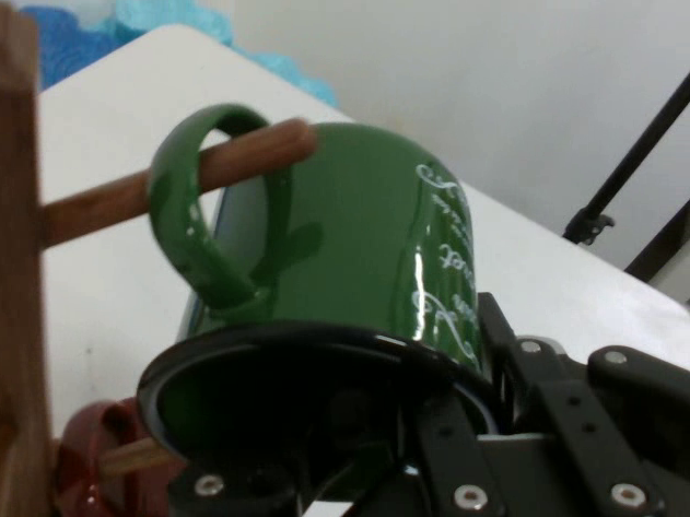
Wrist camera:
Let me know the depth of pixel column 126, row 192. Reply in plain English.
0.141 m from the camera.

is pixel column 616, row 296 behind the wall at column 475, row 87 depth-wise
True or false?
false

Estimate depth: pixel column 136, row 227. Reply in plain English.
About 0.495 m.

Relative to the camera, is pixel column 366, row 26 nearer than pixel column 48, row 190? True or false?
false

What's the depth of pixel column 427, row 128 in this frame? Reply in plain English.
The camera is 1.097 m from pixel column 427, row 128.

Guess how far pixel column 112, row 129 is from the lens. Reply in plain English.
Somewhere near 0.552 m.

